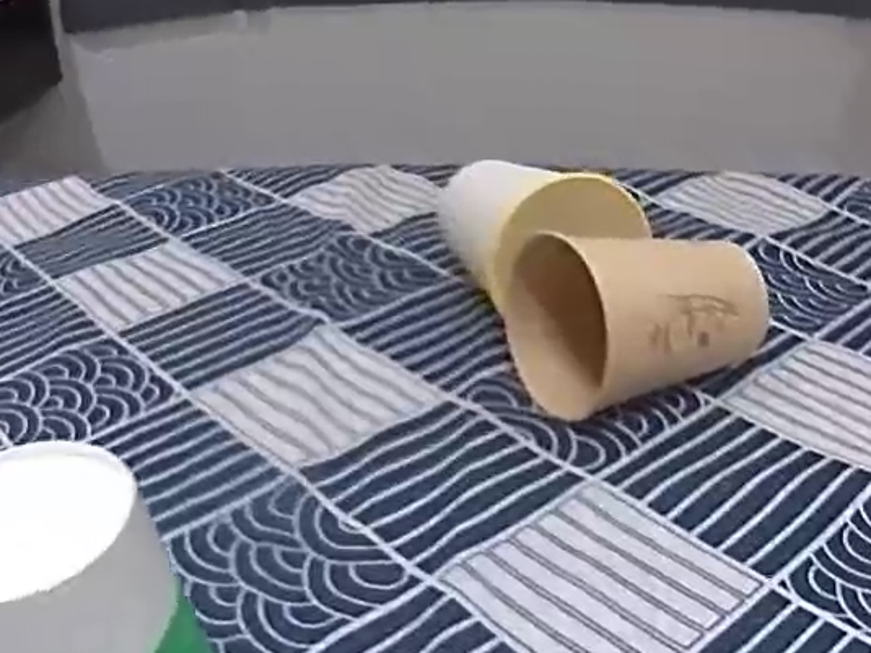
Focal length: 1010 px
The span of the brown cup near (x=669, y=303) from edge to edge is 6 centimeters.
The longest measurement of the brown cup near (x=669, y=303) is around 10 centimeters.
